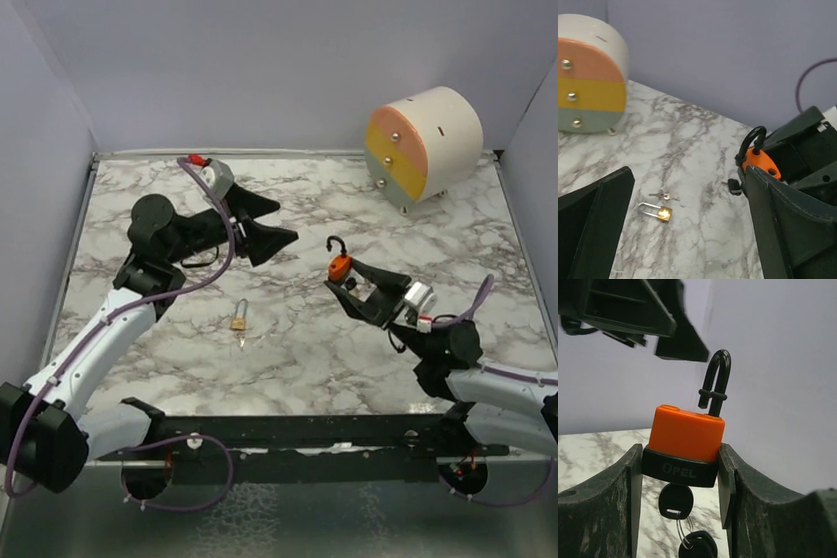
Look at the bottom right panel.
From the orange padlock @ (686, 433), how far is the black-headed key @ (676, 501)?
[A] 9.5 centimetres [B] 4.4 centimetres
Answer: B
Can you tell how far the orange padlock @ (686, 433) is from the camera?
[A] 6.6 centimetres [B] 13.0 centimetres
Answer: B
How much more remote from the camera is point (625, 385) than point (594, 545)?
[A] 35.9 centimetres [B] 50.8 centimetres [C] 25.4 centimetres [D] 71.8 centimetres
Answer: D
